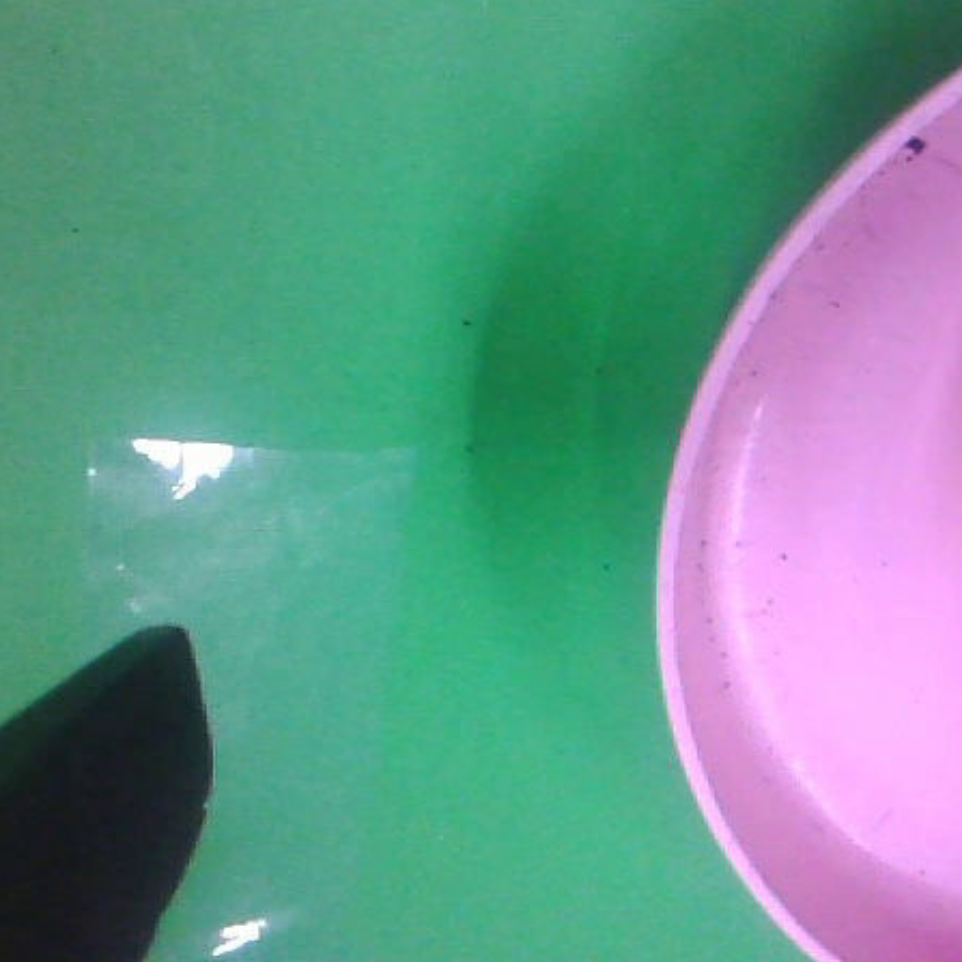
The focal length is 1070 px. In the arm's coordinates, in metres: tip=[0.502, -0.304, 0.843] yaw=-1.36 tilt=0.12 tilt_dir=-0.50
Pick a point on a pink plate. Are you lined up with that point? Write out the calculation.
Pink plate: pixel (870, 498)
Spot straight below the gripper: (564, 499)
Gap right in the picture ≈ 0.054 m
Gap up in the picture ≈ 0.003 m
Picture right, in the arm's axes = (cos(yaw), sin(yaw)) = (cos(-1.36), sin(-1.36)) = (0.209, -0.978)
Picture up, in the arm's axes = (-sin(yaw), cos(yaw)) = (0.978, 0.209)
Move = gap right · picture right + gap up · picture up = 0.054 · (0.209, -0.978) + 0.003 · (0.978, 0.209) = (0.014, -0.052) m
Target = tip + move = (0.502, -0.304) + (0.014, -0.052) = (0.516, -0.356) m
Distance to move = √(0.014² + (-0.052)²) = 0.054 m
Lined up (within 0.02 m)? 0.054 ≥ 0.02, so no
